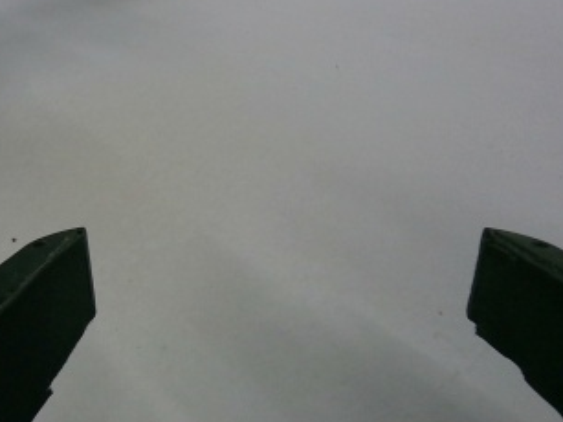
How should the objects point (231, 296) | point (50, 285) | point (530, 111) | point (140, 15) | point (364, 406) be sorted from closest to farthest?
point (50, 285) → point (364, 406) → point (231, 296) → point (530, 111) → point (140, 15)

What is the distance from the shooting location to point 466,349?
129 millimetres

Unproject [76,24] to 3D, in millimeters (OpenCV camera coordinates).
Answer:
(-166, -151, 308)

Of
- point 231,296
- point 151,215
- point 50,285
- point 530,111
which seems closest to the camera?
point 50,285

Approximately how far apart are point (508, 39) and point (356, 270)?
18.3 cm

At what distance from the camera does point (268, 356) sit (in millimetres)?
130

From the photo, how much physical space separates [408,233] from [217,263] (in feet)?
0.24

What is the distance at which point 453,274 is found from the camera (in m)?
0.15

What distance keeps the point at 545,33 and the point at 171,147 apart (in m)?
0.22

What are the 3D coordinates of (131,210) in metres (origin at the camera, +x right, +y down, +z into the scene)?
(-0.068, 0.000, 0.174)

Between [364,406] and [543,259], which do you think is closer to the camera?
[543,259]

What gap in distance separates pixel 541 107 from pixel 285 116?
0.12 m

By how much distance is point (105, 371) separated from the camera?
0.13 meters

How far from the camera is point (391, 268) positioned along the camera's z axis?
148 millimetres

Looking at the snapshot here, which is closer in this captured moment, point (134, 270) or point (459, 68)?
point (134, 270)

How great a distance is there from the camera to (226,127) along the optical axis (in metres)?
0.21

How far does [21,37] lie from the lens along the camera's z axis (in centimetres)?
30.2

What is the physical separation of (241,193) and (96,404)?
9.8 centimetres

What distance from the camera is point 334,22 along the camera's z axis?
10.66 inches

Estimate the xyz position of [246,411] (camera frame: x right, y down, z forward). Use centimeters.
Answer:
(-1.1, 6.1, 11.9)

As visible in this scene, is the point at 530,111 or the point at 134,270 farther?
the point at 530,111

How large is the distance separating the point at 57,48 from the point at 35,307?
288 millimetres

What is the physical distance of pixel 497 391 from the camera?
0.395 ft
